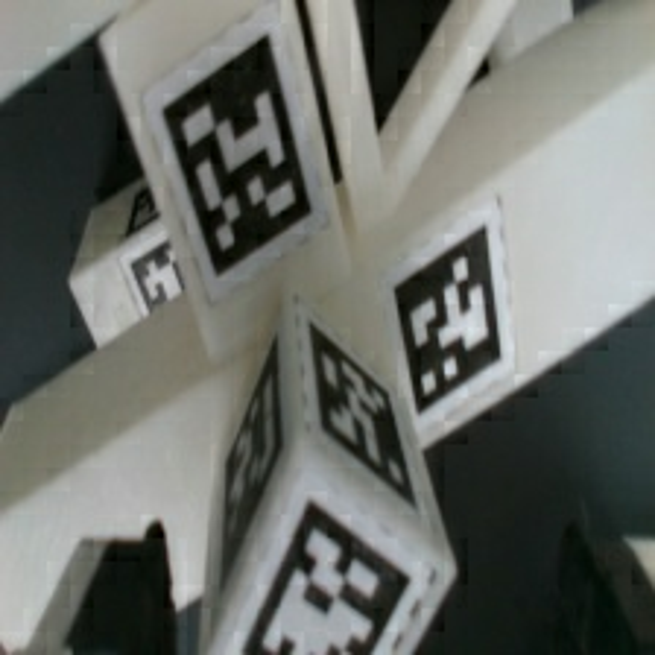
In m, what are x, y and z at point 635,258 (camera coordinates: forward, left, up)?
(0.106, -0.069, 0.008)

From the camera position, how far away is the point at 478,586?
263 mm

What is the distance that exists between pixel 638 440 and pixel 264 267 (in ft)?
0.778

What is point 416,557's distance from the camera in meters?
0.076

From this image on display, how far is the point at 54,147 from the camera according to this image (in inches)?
6.67

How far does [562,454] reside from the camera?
0.241 metres

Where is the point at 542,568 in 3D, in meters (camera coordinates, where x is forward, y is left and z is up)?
(0.266, -0.121, -0.080)

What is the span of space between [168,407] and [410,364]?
0.054m

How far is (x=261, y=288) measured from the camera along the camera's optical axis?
0.095m

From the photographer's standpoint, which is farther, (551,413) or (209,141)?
(551,413)

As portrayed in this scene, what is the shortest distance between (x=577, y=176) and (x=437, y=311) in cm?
3.3

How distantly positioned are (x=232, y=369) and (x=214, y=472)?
0.58 inches

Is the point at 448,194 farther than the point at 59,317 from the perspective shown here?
No

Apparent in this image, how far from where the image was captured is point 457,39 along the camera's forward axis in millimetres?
98

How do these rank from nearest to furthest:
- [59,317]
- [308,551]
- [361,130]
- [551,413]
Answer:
1. [308,551]
2. [361,130]
3. [59,317]
4. [551,413]

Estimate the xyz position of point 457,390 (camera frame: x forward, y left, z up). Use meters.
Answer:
(0.109, -0.030, -0.009)

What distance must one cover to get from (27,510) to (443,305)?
0.309ft

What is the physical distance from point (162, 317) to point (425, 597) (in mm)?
76

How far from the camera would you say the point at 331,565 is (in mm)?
75

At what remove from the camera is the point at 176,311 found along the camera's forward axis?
117 mm

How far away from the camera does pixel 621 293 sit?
10.8 centimetres

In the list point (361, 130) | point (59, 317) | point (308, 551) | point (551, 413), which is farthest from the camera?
point (551, 413)
